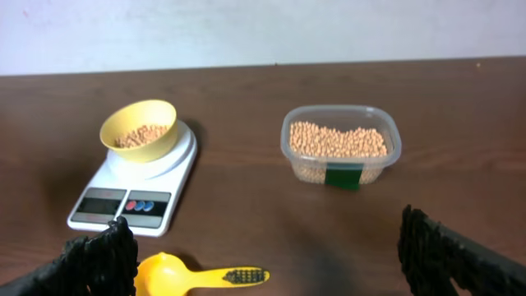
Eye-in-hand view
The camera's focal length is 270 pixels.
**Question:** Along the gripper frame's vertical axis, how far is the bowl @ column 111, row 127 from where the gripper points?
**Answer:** down 79 mm

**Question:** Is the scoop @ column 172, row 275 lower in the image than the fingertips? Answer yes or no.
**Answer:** yes

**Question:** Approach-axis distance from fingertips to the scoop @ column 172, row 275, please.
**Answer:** about 145 mm

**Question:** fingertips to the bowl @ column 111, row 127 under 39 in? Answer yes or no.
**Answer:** yes

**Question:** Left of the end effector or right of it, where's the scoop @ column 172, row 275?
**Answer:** left

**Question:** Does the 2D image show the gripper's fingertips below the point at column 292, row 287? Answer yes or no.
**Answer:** no

